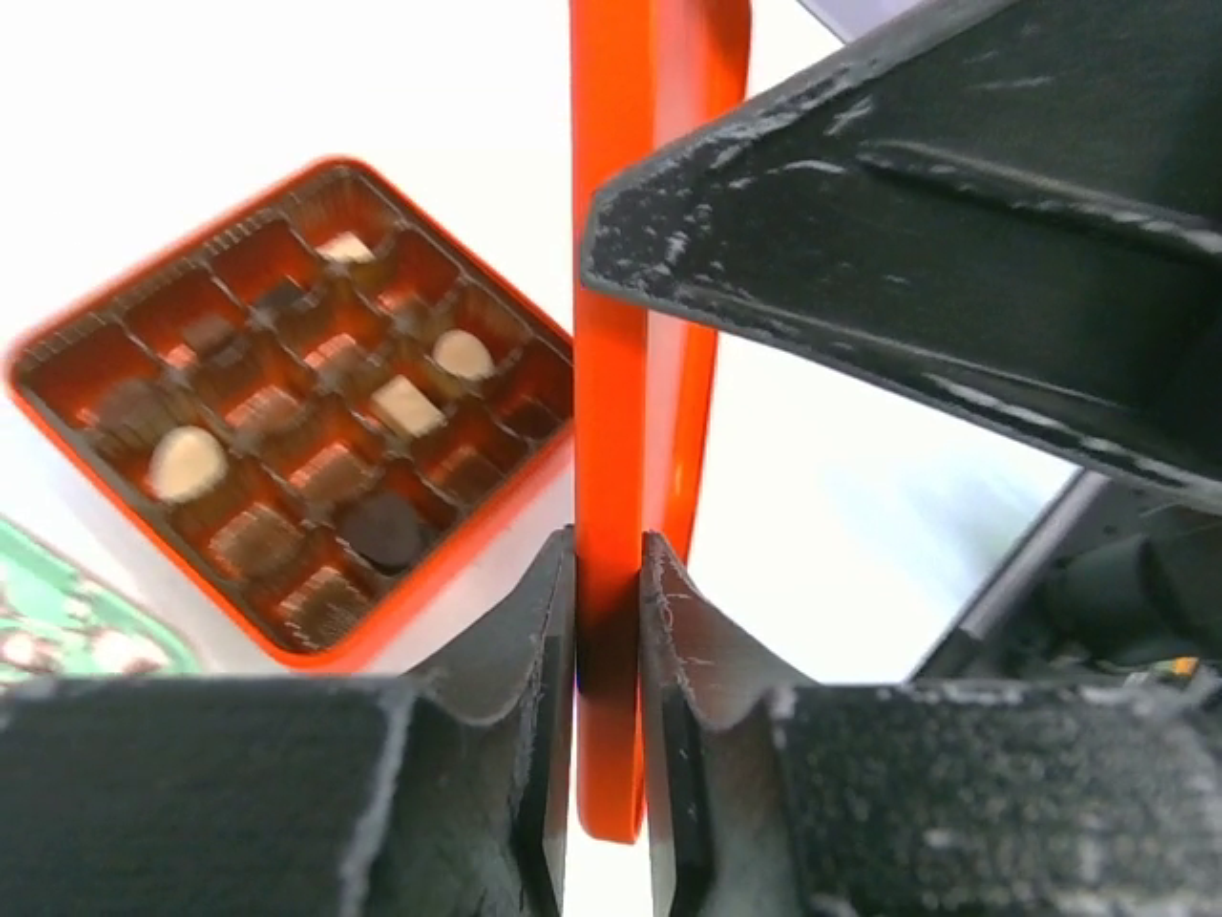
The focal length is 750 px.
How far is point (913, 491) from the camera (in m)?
0.428
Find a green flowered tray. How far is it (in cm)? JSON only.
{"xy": [65, 625], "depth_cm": 30.4}
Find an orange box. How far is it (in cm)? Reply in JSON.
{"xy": [277, 333], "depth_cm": 33.3}
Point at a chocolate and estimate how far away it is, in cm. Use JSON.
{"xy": [384, 530], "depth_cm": 31.7}
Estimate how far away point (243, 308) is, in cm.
33.9
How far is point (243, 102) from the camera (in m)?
0.435
